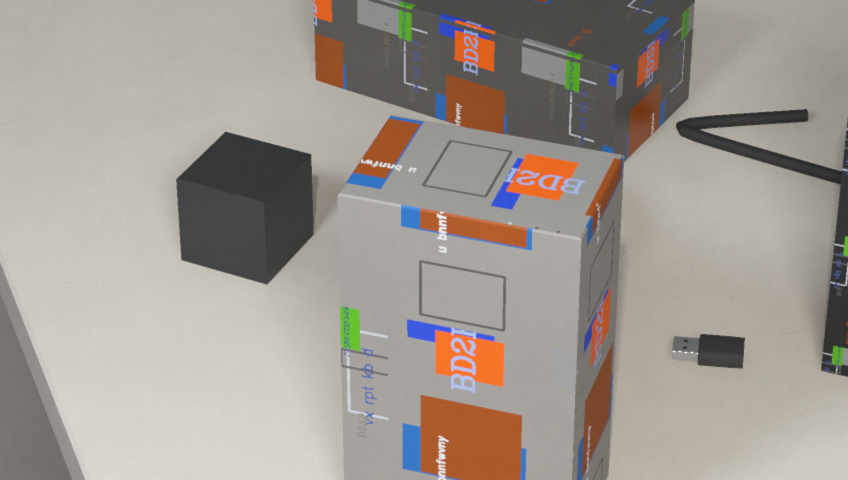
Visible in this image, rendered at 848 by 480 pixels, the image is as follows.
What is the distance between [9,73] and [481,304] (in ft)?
1.586

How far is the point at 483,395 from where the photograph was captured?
1055mm

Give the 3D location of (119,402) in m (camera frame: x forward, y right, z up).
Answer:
(1.185, -0.138, -0.074)

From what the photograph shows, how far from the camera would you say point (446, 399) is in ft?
3.486

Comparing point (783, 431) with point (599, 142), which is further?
point (599, 142)

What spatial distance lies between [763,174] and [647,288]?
4.78 inches

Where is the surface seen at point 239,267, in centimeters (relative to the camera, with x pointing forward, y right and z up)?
(126.3, -8.9, -1.3)

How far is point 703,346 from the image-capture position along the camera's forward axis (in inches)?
47.44

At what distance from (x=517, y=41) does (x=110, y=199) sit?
222 millimetres

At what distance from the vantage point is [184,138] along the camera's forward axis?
4.501ft

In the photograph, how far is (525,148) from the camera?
1.051m

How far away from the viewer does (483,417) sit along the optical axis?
1061 mm

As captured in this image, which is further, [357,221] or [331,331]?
[331,331]

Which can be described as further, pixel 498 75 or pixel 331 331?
pixel 498 75

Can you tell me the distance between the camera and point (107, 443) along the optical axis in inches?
45.68

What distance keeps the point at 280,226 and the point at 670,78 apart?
24.2 cm

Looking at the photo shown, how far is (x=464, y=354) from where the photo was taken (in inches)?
41.21
